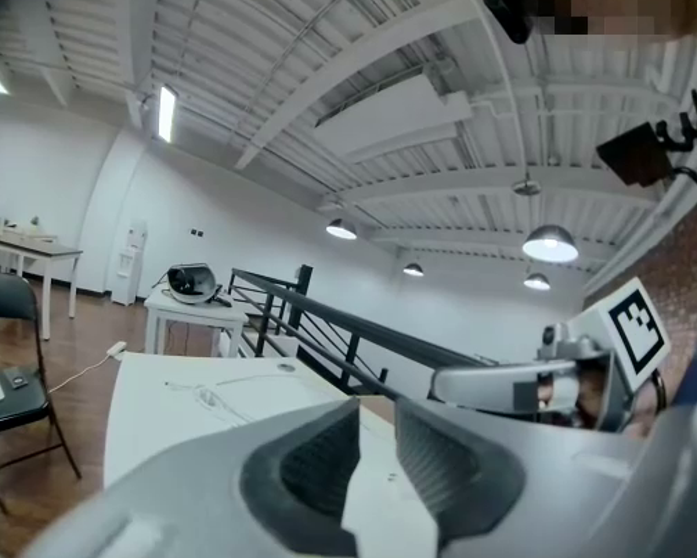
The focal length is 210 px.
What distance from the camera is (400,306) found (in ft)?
18.95

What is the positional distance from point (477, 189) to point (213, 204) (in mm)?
3968

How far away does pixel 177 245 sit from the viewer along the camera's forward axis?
2964mm

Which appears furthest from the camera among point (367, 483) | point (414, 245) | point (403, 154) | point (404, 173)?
point (414, 245)

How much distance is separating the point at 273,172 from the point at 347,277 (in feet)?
9.35

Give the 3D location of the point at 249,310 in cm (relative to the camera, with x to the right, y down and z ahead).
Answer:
(-168.7, 51.8, 336.9)

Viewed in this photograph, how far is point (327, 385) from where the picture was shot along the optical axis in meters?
0.63

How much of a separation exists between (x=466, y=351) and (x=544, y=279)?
2425mm

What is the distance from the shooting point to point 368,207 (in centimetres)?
419.6

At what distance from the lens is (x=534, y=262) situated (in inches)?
152.25

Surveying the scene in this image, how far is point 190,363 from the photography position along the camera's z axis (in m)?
0.50

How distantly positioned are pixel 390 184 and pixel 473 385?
328.7 centimetres

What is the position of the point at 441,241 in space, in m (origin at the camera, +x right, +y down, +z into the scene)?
(1.917, -0.801, 4.054)

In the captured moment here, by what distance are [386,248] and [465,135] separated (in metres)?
4.25

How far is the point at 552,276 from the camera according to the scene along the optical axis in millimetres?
3548

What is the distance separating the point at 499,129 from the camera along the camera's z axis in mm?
1439

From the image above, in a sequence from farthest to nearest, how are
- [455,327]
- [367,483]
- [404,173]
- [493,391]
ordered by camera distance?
[455,327]
[404,173]
[367,483]
[493,391]

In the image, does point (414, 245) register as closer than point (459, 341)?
No

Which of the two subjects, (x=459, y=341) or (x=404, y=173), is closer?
(x=404, y=173)

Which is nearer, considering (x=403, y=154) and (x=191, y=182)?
(x=403, y=154)

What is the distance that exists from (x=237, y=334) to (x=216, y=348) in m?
0.90

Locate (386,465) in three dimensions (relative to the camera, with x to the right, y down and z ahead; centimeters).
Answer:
(7.0, 37.3, 31.8)

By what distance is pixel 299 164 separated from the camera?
3.30m
